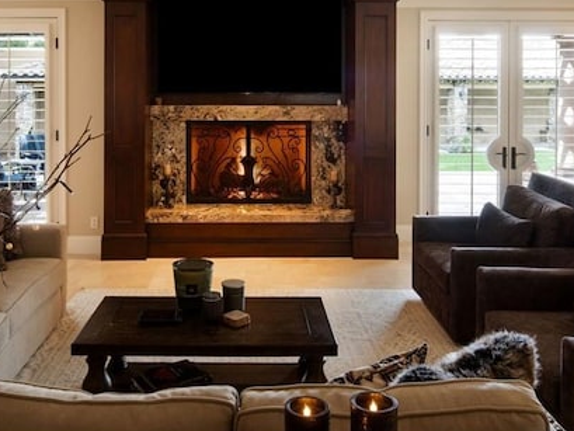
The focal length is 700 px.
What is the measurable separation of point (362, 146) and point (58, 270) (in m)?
3.41

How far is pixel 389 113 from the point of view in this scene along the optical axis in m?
6.78

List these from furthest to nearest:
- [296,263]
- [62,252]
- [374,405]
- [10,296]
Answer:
[296,263] > [62,252] > [10,296] > [374,405]

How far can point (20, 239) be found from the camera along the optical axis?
4.40 meters

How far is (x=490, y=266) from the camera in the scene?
13.3 feet

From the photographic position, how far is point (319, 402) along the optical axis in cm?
122

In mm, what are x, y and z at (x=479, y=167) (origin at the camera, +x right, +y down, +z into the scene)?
(1984, -495, 7347)

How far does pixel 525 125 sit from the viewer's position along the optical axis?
24.1ft

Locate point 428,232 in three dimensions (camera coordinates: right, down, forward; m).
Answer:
(1.04, 0.12, 5.20)

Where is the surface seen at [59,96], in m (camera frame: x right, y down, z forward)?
(-2.26, -1.19, 6.83)

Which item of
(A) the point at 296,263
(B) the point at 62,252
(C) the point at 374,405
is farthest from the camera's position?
(A) the point at 296,263

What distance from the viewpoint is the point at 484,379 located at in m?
1.51

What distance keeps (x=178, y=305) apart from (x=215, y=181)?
389 cm

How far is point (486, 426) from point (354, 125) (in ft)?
18.4

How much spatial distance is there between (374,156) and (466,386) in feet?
17.9

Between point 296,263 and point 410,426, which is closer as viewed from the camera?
point 410,426

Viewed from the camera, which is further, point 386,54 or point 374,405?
point 386,54

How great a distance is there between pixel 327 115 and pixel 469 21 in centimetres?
178

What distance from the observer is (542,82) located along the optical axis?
7347 millimetres

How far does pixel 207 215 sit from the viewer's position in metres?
6.78

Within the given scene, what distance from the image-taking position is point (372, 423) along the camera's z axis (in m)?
1.11

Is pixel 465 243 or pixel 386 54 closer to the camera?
pixel 465 243

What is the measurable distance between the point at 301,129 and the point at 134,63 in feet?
5.93
